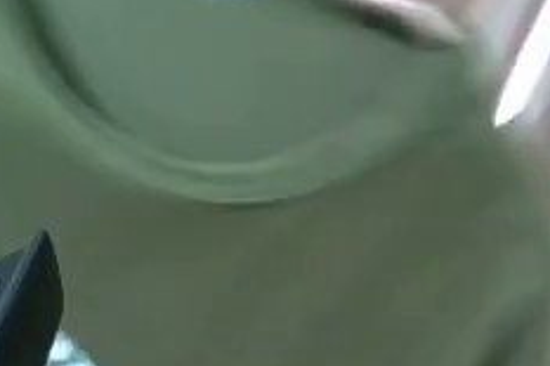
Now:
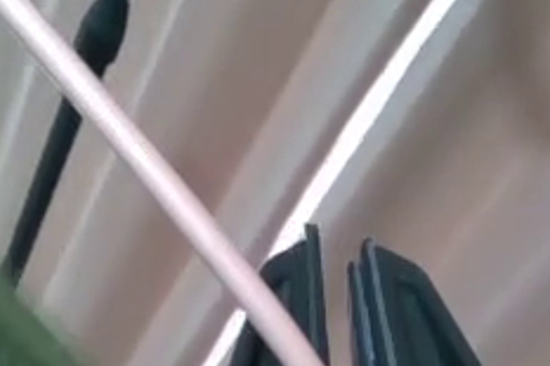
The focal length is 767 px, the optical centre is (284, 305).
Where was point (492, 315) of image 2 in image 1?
out of view
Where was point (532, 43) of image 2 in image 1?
out of view
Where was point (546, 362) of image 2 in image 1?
out of view
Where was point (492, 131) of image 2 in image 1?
out of view
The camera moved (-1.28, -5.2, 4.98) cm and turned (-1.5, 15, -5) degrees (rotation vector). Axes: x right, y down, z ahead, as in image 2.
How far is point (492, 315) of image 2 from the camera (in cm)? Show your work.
Same point in image 1: out of view, so can't triangulate
Estimated depth ~ 62.1 cm
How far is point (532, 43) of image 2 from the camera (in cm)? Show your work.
Same point in image 1: out of view, so can't triangulate
Estimated depth ~ 52.0 cm
